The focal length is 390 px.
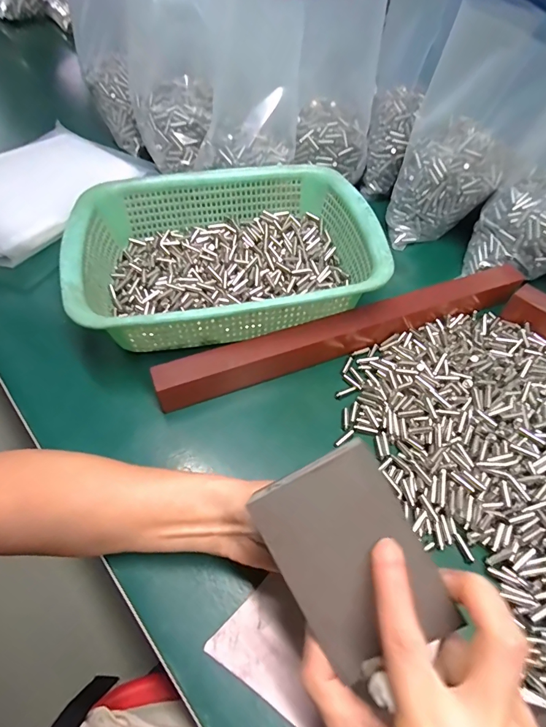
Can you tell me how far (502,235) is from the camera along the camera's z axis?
0.433 metres

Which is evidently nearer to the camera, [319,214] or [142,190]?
[142,190]

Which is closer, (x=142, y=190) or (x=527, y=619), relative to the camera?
(x=527, y=619)

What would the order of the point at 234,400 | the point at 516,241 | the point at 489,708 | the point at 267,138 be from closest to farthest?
the point at 489,708 → the point at 234,400 → the point at 516,241 → the point at 267,138

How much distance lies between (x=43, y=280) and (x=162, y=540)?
328mm

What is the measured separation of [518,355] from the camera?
0.377 metres

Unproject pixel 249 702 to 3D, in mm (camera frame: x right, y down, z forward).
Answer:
(-14, 204, 233)

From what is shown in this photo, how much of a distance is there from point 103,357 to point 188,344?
0.089 m

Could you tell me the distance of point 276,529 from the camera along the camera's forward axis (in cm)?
19.8

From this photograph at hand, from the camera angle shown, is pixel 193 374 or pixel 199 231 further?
pixel 199 231

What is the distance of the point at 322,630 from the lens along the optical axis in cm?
19.1

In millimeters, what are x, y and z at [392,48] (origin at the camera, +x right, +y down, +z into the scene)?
(147, -387, 475)

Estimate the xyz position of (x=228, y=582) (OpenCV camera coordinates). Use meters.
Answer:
(-0.031, 0.154, 0.272)

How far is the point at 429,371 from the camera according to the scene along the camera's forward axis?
0.361 m

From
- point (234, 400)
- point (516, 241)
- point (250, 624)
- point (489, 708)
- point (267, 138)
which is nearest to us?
point (489, 708)

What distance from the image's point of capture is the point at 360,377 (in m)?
0.378

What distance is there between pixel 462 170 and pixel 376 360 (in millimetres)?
251

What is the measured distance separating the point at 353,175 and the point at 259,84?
0.166m

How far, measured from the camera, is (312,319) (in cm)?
37.3

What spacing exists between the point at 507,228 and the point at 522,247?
1.08 inches

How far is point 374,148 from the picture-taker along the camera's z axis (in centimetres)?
51.5

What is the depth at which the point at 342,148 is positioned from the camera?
0.488 metres

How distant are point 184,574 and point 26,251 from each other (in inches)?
15.41
